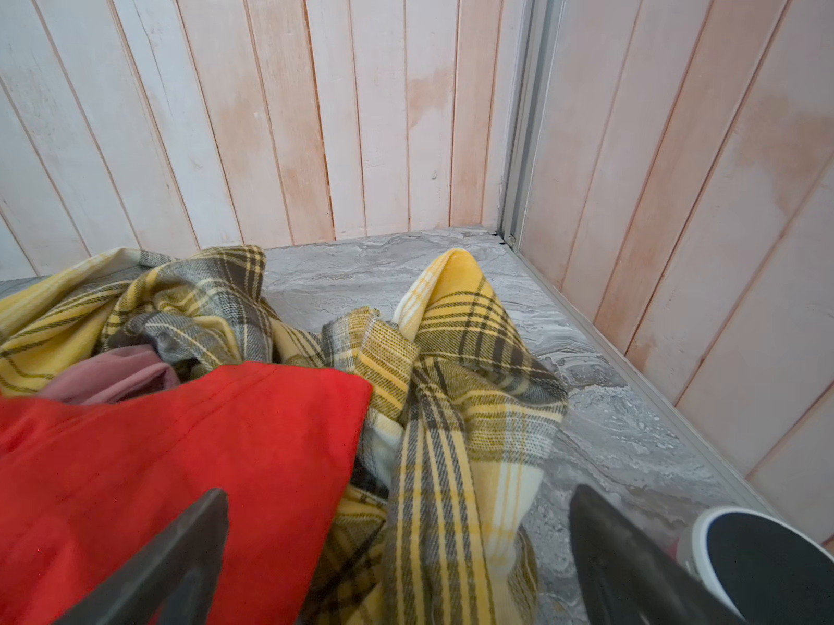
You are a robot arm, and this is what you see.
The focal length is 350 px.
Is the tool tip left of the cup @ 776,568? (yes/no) yes
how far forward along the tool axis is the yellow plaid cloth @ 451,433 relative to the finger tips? approx. 5.3 cm
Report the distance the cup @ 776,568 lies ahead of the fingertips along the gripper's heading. approx. 2.0 cm
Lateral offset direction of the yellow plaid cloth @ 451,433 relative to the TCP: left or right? right
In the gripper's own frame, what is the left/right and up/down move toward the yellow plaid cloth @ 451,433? right 2.6 cm and down 3.0 cm
